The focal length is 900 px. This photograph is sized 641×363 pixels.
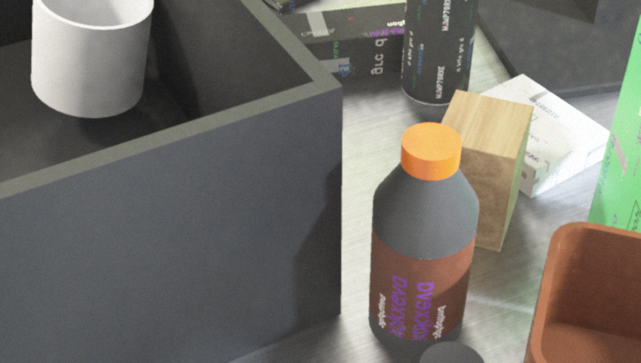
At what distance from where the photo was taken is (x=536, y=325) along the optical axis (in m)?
0.435

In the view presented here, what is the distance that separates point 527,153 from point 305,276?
19.8 centimetres

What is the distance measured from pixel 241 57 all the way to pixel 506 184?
0.577ft

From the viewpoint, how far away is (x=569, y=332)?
0.532 metres

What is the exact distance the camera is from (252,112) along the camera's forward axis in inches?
16.52

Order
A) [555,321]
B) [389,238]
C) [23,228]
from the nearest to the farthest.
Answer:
[23,228], [389,238], [555,321]

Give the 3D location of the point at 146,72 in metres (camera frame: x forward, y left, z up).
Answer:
(0.733, 0.142, 0.088)

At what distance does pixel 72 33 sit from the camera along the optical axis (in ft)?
1.941

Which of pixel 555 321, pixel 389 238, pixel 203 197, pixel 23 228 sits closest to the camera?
pixel 23 228

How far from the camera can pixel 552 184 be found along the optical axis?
62.8 cm

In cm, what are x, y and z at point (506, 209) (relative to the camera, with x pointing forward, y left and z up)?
(55.9, -11.5, -1.8)

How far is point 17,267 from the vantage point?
40.4cm

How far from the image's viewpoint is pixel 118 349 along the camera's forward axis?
1.538 feet

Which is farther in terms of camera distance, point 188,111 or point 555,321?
point 188,111

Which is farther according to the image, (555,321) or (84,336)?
(555,321)

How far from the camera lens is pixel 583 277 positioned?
1.668 ft

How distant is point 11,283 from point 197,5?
0.233 metres

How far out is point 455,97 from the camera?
1.889 ft

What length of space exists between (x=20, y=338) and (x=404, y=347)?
0.697 feet

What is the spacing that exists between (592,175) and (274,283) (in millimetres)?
266

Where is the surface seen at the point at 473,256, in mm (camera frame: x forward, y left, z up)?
(582, -99, -49)

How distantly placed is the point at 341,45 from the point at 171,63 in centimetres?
13.3

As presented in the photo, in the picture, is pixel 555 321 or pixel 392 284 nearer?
pixel 392 284
